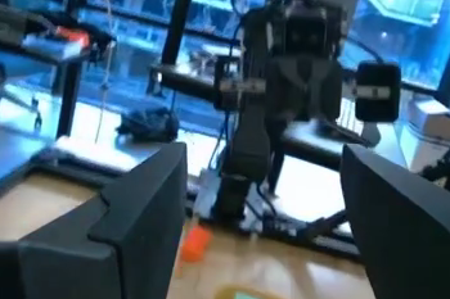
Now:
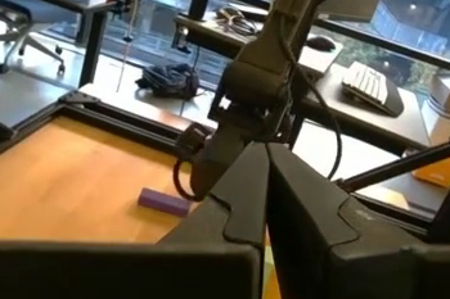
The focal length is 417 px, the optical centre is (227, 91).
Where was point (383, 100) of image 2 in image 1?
[360, 132]
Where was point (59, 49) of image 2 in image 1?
[35, 101]
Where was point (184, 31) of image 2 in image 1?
[158, 77]
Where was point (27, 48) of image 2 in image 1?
[2, 102]
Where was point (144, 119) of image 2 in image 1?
[122, 171]
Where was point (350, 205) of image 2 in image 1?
on the gripper
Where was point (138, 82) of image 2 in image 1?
[117, 129]
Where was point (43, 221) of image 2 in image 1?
hidden
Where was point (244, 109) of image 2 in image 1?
moved
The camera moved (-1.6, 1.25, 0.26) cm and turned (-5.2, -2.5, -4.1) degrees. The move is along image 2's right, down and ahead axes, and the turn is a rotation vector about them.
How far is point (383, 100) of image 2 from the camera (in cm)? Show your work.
Same point in image 1: (360, 132)
Lens distortion: small
Corrected for the turn = (360, 132) rotated by (5.2, 2.5, 4.1) degrees = (378, 105)
Shift in x = 378 − 383 = -5 px, too small to triangulate
Depth ≈ 124.9 cm
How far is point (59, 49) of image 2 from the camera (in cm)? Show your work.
Same point in image 1: (35, 101)
Lens distortion: small
Corrected for the turn = (35, 101) rotated by (5.2, 2.5, 4.1) degrees = (57, 50)
Shift in x = 57 − 59 = -2 px, too small to triangulate
Depth ≈ 343.8 cm
